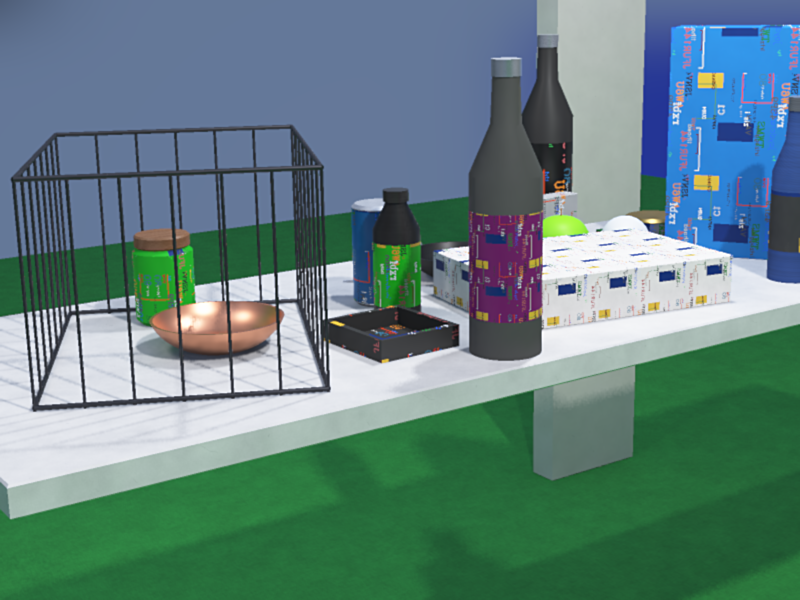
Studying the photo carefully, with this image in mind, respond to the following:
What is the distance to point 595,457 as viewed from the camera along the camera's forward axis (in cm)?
307.8

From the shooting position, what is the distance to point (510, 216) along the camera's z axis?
49.11 inches

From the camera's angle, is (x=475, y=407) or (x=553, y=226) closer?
(x=553, y=226)

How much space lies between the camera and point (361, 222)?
1.49 metres

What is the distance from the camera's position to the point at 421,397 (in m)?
1.20

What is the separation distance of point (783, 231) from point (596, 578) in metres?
1.14

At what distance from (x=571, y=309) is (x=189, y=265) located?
0.43 meters

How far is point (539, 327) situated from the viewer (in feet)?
4.25

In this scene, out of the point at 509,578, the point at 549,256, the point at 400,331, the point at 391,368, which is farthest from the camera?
the point at 509,578

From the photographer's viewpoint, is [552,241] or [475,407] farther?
[475,407]

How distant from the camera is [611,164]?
292.2cm

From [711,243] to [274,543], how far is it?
132.9cm

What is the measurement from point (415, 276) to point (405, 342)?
6.40 inches

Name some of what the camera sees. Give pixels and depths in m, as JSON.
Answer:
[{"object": "bottle", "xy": [505, 230], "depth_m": 1.251}]

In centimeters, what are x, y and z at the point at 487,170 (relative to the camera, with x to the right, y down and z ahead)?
(8.7, -12.8, 124.7)

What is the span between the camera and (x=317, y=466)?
10.284 ft

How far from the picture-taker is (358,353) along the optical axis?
131.5cm

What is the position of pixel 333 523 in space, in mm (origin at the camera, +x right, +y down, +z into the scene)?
(-148, 496, 2800)
